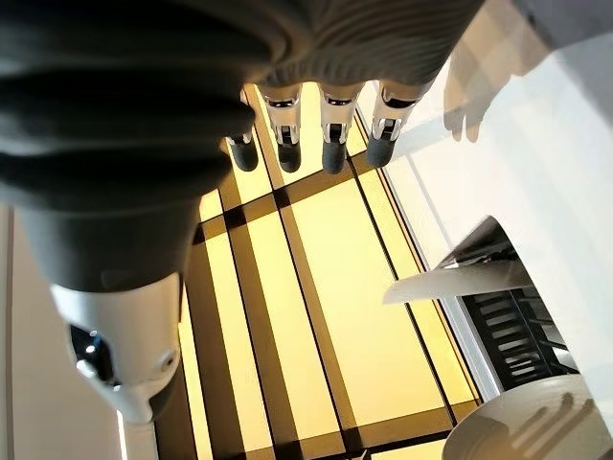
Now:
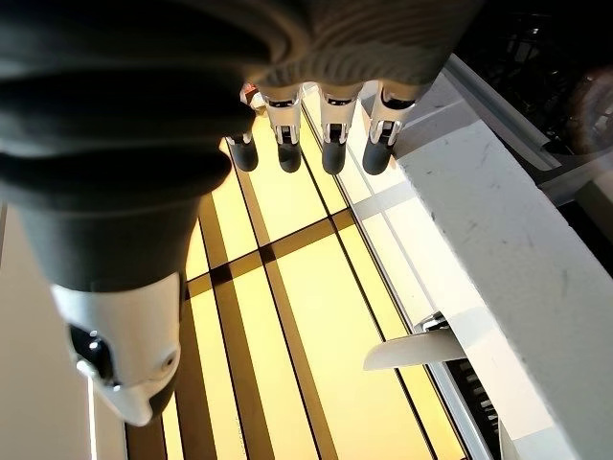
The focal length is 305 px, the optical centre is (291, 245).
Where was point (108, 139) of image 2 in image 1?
on the gripper
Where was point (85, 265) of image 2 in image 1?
on the gripper
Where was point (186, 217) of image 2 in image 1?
on the gripper
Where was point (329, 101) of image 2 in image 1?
on the gripper
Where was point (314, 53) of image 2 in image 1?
on the gripper
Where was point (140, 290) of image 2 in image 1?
on the gripper
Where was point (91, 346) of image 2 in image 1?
on the gripper
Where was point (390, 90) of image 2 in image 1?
on the gripper
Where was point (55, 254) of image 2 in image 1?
on the gripper
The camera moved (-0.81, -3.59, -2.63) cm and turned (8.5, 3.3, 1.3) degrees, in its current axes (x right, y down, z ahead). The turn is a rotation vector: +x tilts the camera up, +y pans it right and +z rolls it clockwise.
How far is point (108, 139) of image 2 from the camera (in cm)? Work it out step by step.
In image 1: it moves with the camera, so can't triangulate
Depth ≈ 5.0 cm
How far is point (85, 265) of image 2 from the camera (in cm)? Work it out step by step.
In image 1: it moves with the camera, so can't triangulate
Depth ≈ 5.9 cm
